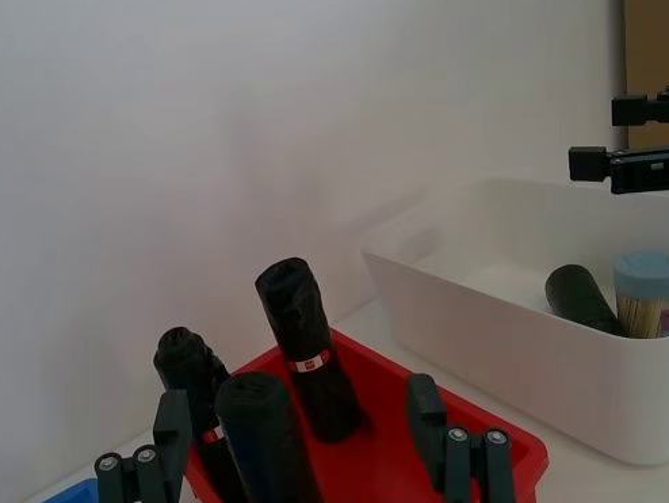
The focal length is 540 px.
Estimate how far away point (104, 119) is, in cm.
46.9
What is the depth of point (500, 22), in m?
0.678
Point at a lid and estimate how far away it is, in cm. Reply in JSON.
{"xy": [645, 275], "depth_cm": 40.8}
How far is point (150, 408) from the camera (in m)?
0.536
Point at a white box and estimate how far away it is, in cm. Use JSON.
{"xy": [461, 266], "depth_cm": 60.8}
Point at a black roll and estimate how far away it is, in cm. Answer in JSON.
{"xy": [287, 286], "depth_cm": 39.2}
